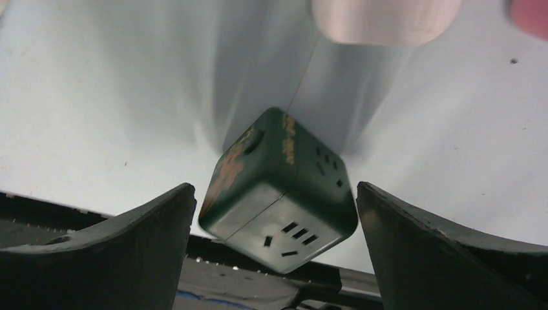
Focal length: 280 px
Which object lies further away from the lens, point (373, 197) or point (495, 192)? point (495, 192)
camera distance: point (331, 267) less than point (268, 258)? no
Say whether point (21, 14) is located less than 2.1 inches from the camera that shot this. no
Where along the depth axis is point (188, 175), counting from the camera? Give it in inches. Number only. 7.2
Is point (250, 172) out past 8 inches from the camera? no
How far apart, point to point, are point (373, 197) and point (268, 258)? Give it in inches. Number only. 2.4
